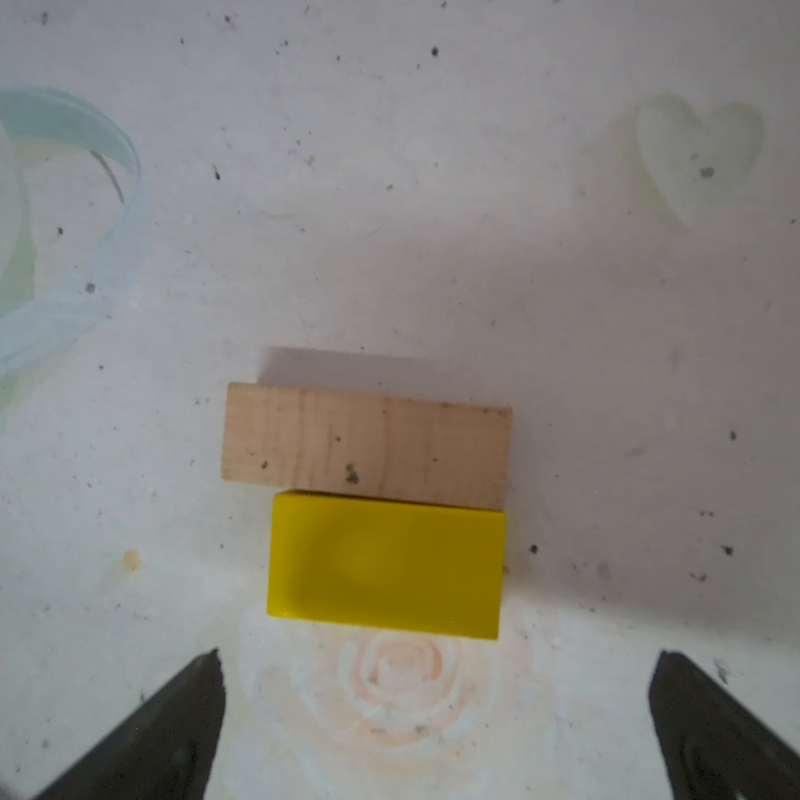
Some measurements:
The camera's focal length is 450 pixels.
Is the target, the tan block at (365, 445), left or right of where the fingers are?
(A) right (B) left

B

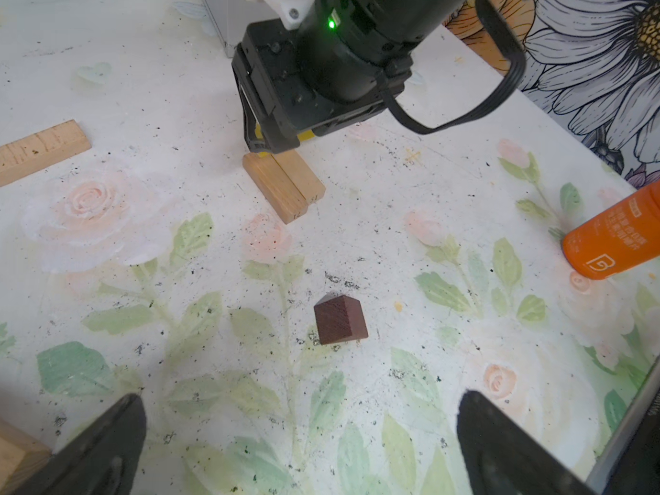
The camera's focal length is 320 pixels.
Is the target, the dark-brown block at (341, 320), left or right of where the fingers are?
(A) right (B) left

A

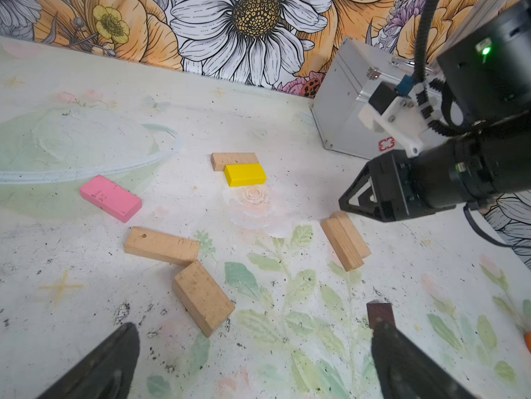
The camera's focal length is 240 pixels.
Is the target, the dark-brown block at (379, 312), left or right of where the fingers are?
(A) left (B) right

B

